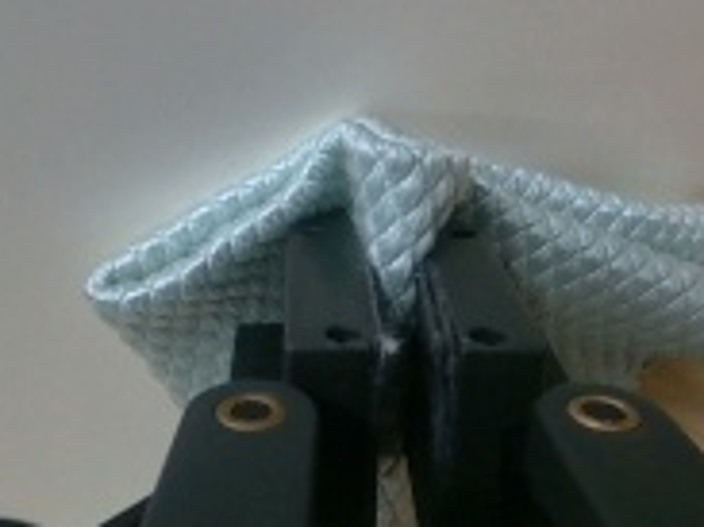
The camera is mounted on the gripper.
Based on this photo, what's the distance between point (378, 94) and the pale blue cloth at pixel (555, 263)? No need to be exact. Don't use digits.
three centimetres

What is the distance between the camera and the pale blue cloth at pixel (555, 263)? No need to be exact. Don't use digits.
eleven centimetres

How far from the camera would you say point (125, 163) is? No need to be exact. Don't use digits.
ten centimetres

